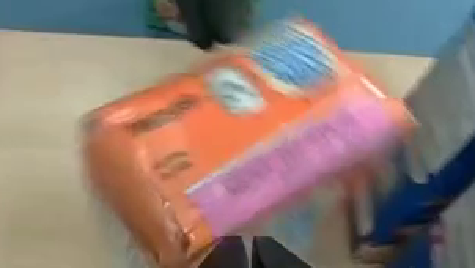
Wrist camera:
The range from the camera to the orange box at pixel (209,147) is 112 millimeters.
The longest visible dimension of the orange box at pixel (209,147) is 67 millimeters.
